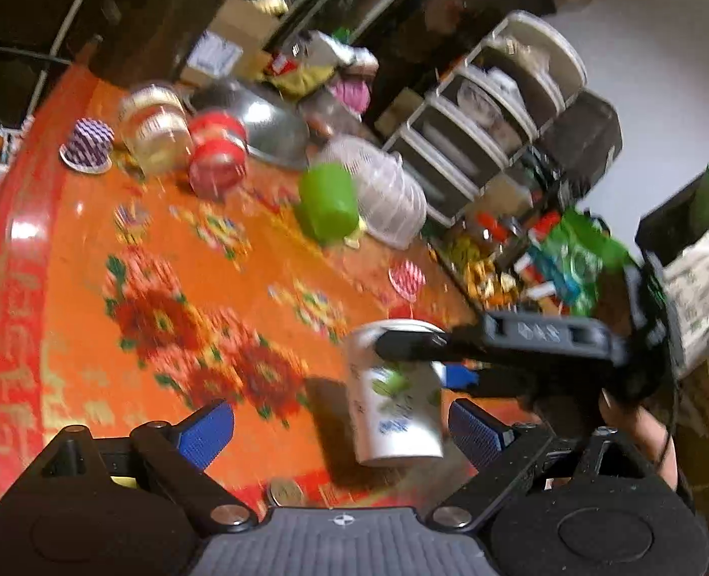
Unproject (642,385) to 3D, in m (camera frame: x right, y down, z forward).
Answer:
(0.157, 0.049, 0.154)

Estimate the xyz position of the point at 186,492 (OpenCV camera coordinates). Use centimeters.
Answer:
(-3.4, 4.1, 6.2)

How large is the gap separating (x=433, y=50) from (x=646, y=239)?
1.10 meters

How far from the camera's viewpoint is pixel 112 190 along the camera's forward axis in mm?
254

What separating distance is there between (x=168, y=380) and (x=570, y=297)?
3.726 feet

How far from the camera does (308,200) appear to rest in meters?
0.43

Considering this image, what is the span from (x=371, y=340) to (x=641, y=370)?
0.516 ft

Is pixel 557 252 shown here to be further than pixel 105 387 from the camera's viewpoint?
Yes

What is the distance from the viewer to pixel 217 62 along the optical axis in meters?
0.58

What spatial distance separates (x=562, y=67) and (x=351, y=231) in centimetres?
60.5

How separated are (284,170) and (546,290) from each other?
2.942ft

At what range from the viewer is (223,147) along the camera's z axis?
12.37 inches

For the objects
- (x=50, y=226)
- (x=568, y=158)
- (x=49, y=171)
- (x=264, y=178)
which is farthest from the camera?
(x=568, y=158)

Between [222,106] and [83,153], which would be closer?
[83,153]

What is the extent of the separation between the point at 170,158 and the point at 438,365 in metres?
0.29

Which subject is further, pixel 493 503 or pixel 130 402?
pixel 130 402

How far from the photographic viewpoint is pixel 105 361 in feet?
0.53

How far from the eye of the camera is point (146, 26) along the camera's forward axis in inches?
14.32

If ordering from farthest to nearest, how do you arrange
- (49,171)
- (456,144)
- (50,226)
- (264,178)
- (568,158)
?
(568,158)
(456,144)
(264,178)
(49,171)
(50,226)

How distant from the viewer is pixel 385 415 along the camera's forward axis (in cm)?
19.8

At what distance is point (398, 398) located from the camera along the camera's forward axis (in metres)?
0.20

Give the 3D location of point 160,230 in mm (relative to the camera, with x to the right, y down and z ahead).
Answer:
(-152, -48, 266)

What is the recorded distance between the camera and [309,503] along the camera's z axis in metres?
0.19
